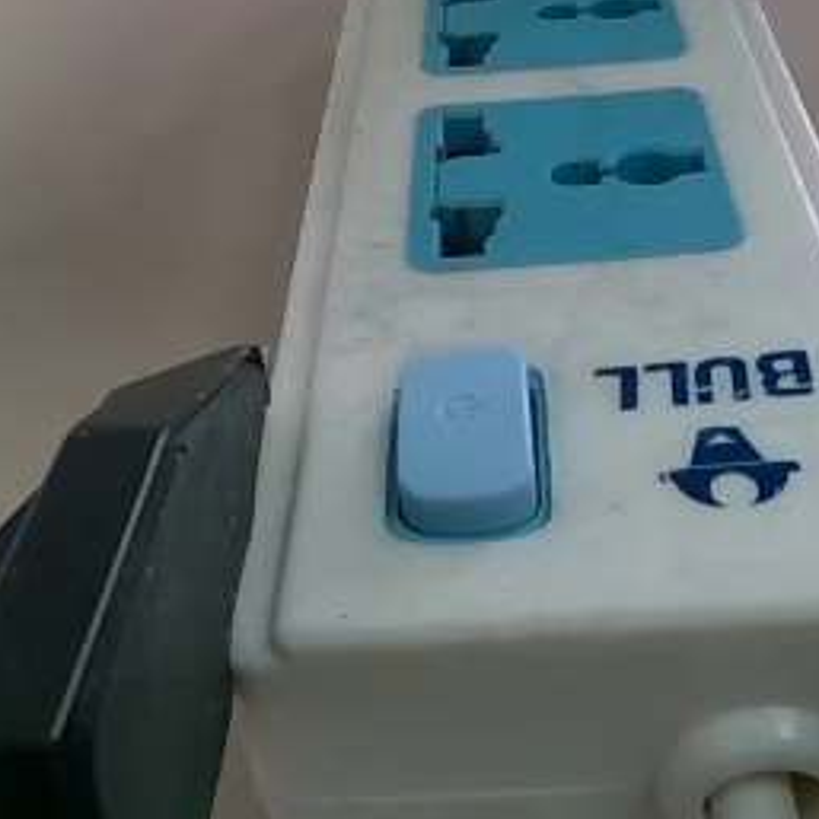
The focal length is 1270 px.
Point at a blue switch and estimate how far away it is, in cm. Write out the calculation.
Position in the image: (463, 444)
Opposite edges: (393, 444), (540, 444)
Size in pixels = 540 - 393 = 147 px
Actual size: about 1.2 cm
Distance from the camera = focal length * actual size / size in pixels = 1270 * 1.2 / 147 = 10.4 cm
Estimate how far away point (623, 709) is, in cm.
9.1
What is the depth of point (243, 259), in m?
0.19
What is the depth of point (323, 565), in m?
0.09
